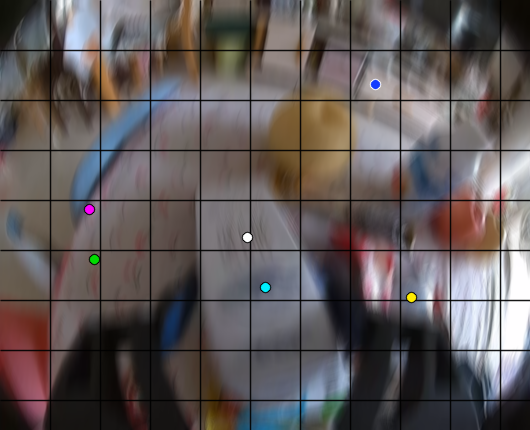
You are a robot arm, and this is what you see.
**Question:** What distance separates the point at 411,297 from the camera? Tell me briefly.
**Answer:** Approximately 5 inches.

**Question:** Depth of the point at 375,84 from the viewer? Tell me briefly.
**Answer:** 32 inches, roughly.

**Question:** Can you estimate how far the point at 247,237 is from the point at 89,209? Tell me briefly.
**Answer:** Roughly 7 inches in a straight line.

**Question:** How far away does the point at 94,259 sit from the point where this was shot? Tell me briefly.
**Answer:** Roughly 5 inches.

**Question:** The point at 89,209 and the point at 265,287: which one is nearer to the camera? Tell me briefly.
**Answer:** The point at 265,287 is closest.

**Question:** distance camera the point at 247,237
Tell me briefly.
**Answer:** It's about 4 inches away.

